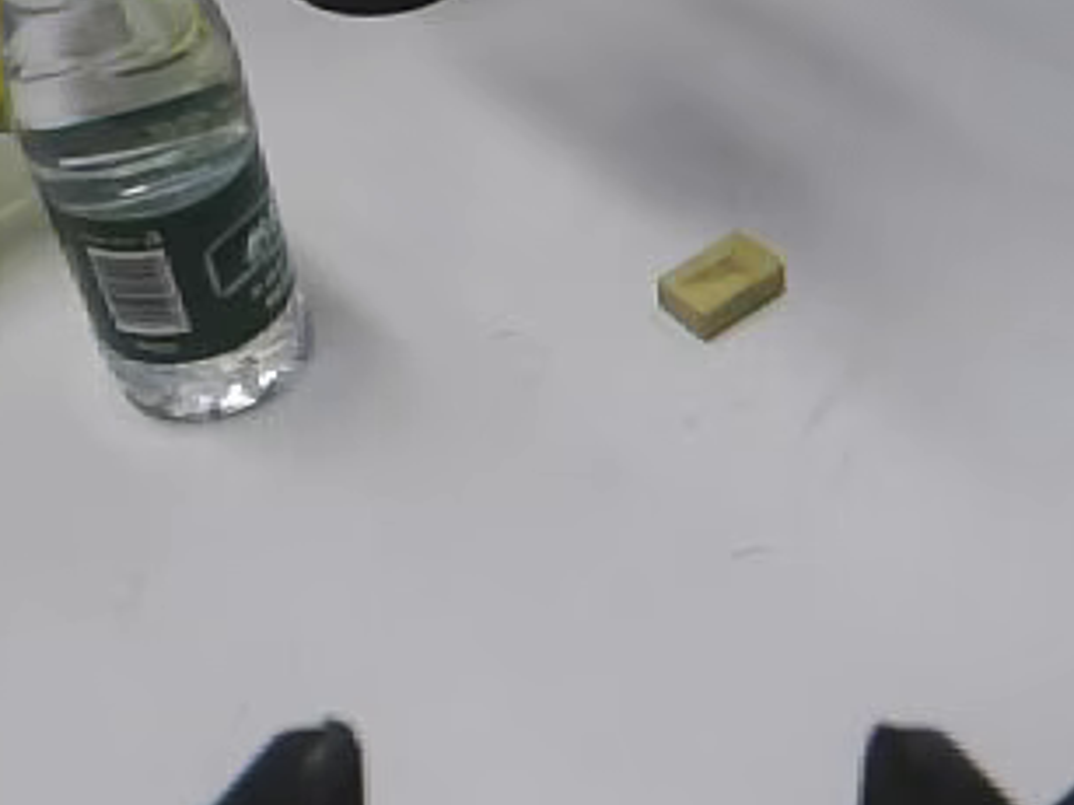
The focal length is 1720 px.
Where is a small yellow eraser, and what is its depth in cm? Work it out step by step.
Position in the image: (739, 274)
Opposite edges: (673, 316), (774, 252)
Apparent size = sqrt((774 - 673)^2 + (316 - 252)^2) = 120 px
Physical size ≈ 3.6 cm
Depth = focal length * physical size / apparent size = 1720 * 3.6 / 120 = 51.6 cm
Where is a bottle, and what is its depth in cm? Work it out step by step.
Position in the image: (131, 117)
Opposite edges: (19, 132), (239, 73)
Apparent size = sqrt((239 - 19)^2 + (132 - 73)^2) = 228 px
Physical size ≈ 5.5 cm
Depth = focal length * physical size / apparent size = 1720 * 5.5 / 228 = 41.5 cm
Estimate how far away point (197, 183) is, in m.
0.431
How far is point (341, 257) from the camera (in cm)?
53.2
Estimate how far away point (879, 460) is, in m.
0.458
